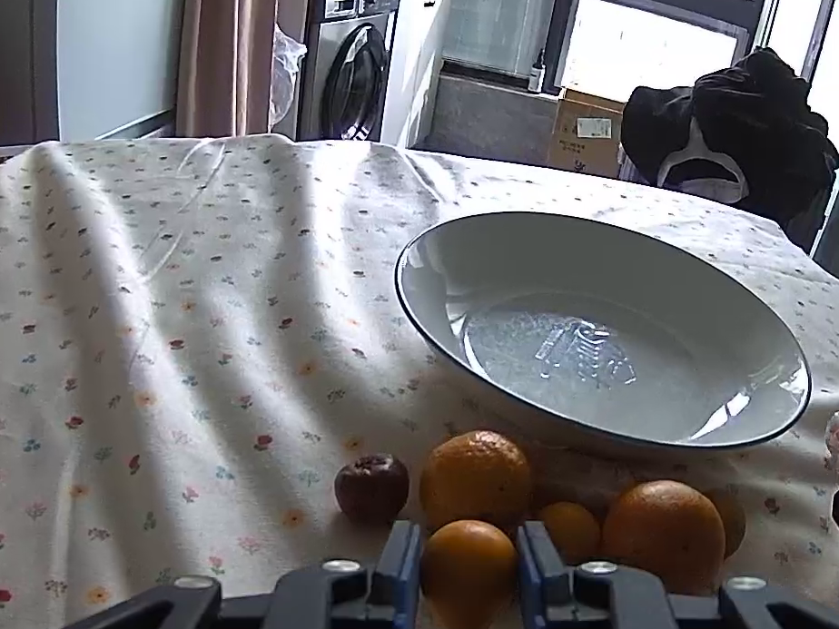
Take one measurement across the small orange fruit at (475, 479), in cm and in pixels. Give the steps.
Real span ≈ 3.7 cm
Endpoints: (420, 478), (531, 482)
Apparent span = sqrt((531 - 420)^2 + (482 - 478)^2) = 111 px
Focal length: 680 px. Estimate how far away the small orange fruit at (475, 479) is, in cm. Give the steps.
Distance = focal length * real span / apparent span = 680 * 3.7 / 111 = 22.7 cm
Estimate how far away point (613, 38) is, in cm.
260.4
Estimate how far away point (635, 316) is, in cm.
37.5
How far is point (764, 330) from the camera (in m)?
0.341
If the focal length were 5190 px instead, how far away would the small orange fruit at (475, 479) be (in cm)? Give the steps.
Distance = focal length * real span / apparent span = 5190 * 3.7 / 111 = 173.0 cm
